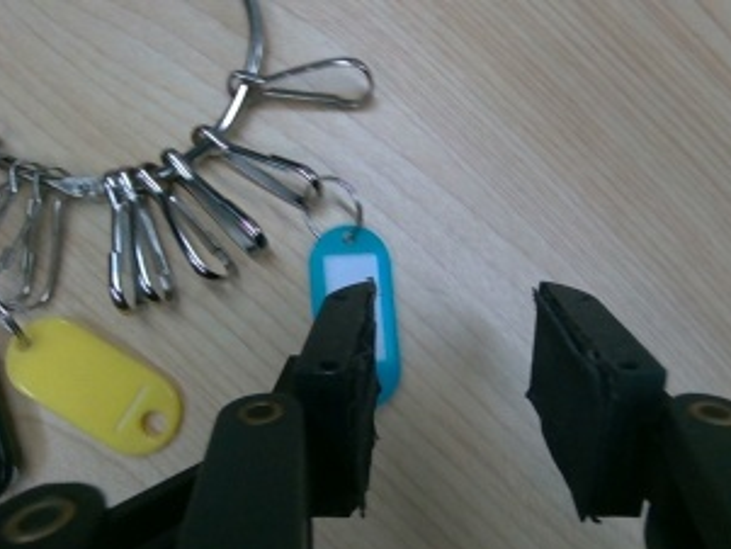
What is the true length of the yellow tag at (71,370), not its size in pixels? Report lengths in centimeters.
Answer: 4.4 centimeters
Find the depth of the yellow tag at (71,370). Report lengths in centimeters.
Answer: 13.6 centimeters
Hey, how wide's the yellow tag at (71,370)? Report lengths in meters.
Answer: 0.021 meters
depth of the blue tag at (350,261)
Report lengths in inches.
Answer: 5.5 inches
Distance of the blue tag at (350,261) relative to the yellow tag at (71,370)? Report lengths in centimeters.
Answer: 7.8 centimeters
